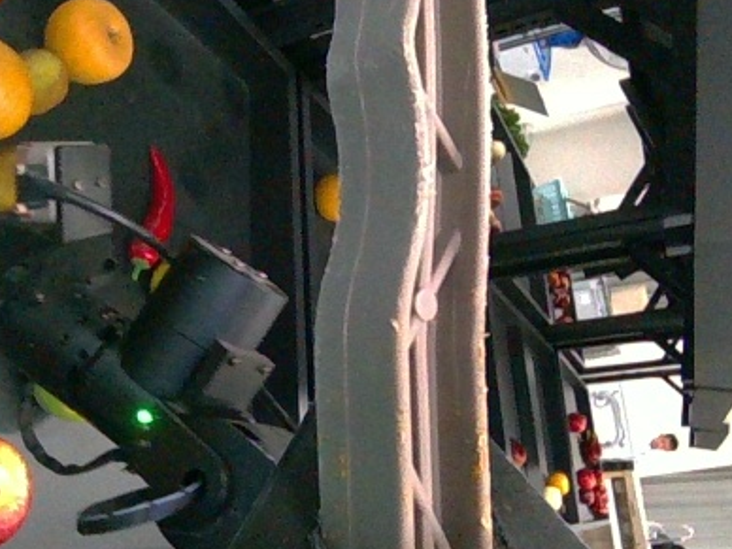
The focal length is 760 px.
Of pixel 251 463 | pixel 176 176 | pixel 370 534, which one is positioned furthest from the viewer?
pixel 176 176

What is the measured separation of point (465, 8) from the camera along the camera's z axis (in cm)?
8.2

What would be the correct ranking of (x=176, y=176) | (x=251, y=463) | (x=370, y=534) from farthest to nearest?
(x=176, y=176), (x=251, y=463), (x=370, y=534)

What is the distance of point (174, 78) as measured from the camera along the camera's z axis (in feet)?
2.956

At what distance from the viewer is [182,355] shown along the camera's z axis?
0.359 meters

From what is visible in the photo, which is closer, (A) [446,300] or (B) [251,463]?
(A) [446,300]

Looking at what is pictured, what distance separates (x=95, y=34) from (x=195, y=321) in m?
0.449

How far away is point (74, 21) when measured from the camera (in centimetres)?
68.3

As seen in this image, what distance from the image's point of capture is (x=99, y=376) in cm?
36.8

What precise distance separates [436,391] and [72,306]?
352mm

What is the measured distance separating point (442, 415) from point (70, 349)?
0.341 metres

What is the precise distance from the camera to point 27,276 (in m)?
0.383

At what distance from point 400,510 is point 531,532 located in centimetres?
1.4

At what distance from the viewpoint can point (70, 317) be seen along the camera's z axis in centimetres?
38.5

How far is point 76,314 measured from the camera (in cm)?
38.7

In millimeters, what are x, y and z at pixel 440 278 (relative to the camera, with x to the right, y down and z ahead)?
(7, 0, 76)

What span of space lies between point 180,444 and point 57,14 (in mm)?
512

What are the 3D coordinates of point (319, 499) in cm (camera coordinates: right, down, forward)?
(-0.5, 2.2, 7.5)

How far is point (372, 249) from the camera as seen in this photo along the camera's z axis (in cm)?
7.2

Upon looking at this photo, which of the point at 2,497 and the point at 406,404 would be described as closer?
the point at 406,404

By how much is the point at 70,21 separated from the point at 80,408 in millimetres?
451

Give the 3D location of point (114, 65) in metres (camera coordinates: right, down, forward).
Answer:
(-0.245, -0.204, 0.713)

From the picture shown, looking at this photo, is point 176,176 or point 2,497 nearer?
point 2,497
